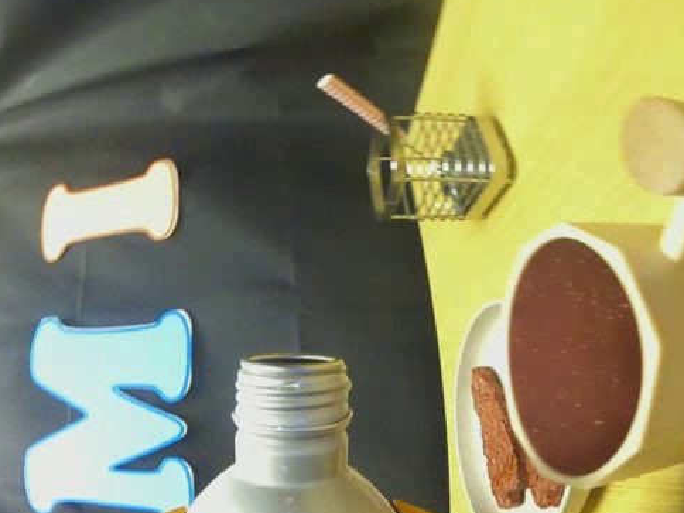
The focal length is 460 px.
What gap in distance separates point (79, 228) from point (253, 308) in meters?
0.375

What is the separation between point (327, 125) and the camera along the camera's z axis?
0.799 meters

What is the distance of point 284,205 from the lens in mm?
719

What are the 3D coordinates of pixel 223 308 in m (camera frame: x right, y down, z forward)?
(-0.168, 0.083, 0.641)

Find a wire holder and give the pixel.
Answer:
(437, 167)

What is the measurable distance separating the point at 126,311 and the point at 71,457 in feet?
0.894

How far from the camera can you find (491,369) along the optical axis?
1.168 ft

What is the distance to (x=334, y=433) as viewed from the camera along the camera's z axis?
10.2 centimetres

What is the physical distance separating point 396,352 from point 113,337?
0.416 meters

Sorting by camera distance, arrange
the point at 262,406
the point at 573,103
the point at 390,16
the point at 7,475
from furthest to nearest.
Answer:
the point at 390,16
the point at 7,475
the point at 573,103
the point at 262,406

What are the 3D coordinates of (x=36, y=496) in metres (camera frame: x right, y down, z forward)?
(-0.468, 0.407, 0.502)

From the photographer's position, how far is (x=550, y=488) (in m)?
0.228

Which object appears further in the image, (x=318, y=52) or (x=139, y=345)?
(x=318, y=52)

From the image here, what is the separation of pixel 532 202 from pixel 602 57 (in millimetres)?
144

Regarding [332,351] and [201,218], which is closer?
[332,351]

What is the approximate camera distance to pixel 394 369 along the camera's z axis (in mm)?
594

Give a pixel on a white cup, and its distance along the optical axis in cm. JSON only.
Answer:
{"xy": [667, 351], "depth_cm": 8.0}

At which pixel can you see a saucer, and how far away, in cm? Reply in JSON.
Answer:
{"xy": [479, 448], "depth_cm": 34.8}

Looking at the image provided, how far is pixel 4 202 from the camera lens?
2.531 feet

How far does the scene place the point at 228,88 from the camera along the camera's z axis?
828mm
